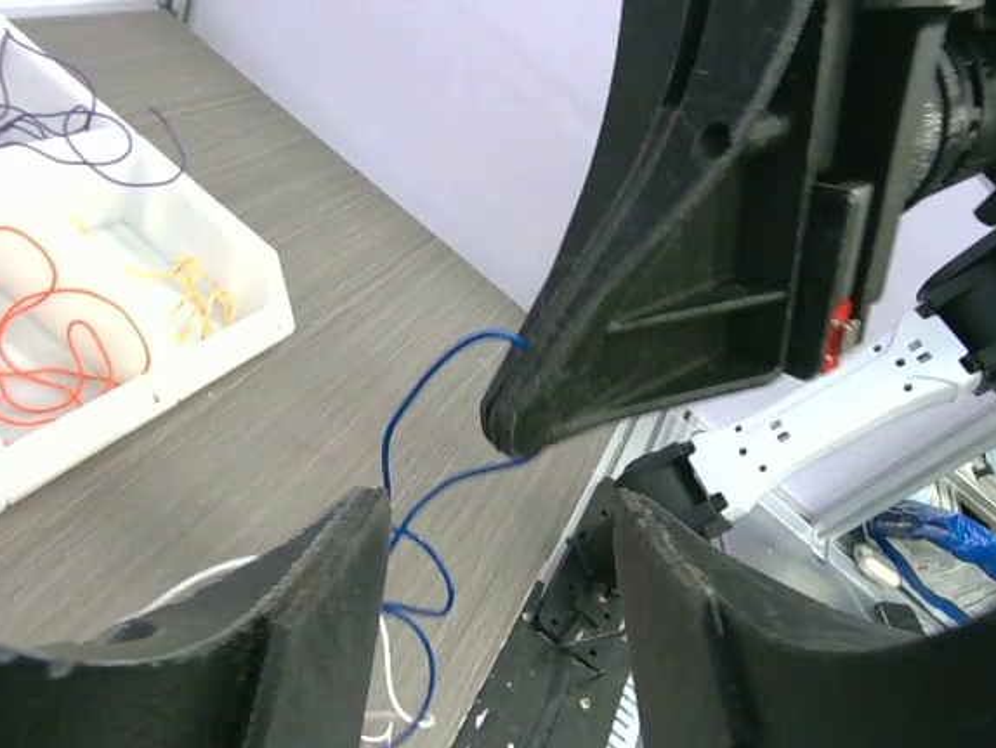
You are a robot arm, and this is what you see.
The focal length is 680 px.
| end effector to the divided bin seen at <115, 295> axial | 9.8 inches. |
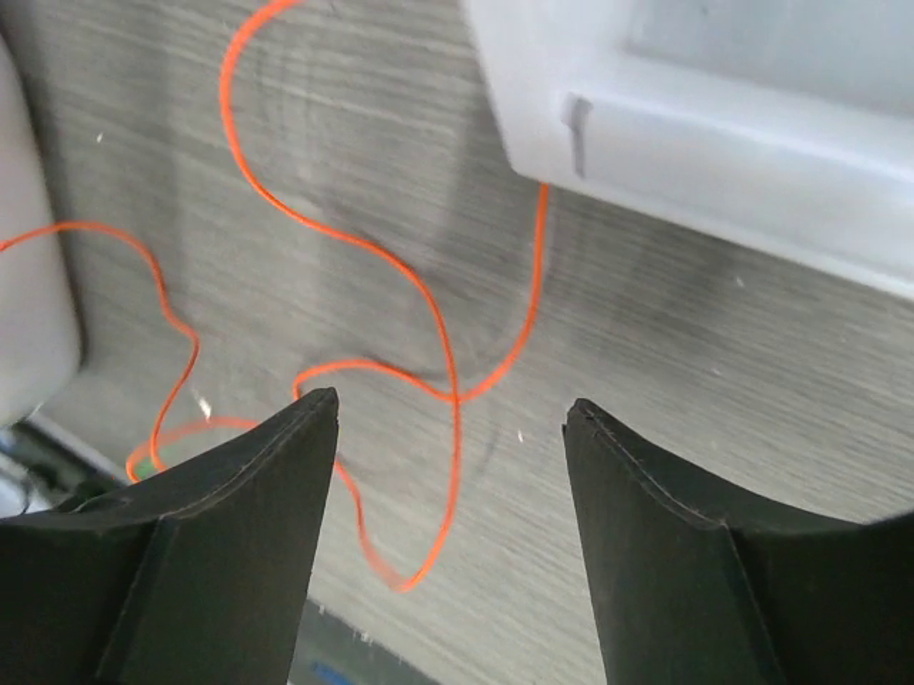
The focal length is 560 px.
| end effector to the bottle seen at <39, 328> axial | 3.5 inches. |
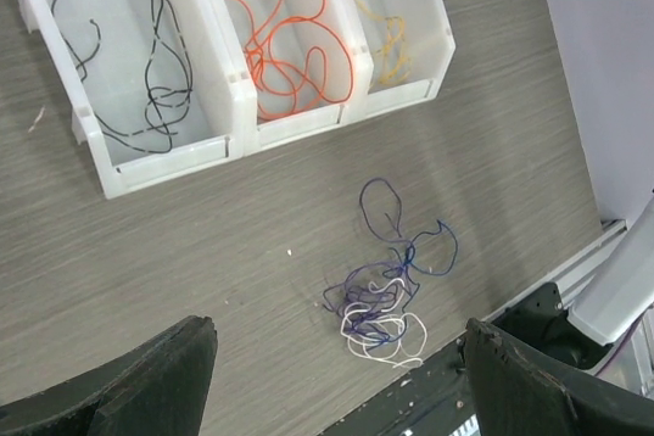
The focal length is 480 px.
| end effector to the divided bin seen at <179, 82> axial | 12.5 inches. |
